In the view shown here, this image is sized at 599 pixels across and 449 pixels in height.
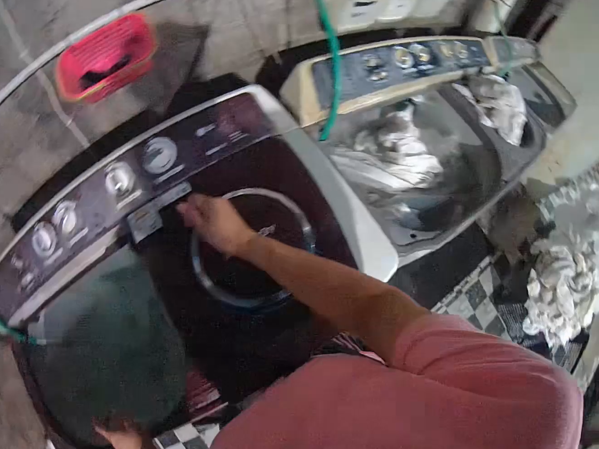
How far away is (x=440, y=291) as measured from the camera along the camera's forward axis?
1476 millimetres

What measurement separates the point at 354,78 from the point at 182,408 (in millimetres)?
813

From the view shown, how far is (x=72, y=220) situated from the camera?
1.307ft

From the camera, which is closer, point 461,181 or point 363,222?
point 363,222

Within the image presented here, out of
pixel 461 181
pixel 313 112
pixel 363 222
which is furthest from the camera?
pixel 461 181

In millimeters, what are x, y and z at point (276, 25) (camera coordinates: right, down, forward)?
(-76, -621, 702)

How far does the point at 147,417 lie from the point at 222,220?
44.9 cm

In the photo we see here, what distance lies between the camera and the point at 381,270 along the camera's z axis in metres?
0.48

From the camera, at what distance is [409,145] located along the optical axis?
0.70m

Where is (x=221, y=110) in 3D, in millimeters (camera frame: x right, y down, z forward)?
(-155, -228, 508)

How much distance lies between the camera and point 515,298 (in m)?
1.37

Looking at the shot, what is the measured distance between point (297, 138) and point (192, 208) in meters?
0.28

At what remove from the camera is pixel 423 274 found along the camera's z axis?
1.49 metres

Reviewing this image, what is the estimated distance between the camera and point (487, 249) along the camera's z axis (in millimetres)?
1492

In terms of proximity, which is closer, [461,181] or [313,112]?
[313,112]

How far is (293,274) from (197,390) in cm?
29.6

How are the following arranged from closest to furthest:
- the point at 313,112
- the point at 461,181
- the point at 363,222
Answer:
the point at 363,222, the point at 313,112, the point at 461,181

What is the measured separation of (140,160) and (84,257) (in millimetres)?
247

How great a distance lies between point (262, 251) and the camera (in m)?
0.40

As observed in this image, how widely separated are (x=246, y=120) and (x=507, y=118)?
2.637 ft

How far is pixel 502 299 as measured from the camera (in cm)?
139.9

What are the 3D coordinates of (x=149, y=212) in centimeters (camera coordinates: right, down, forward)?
(-27.6, -2.4, 45.9)
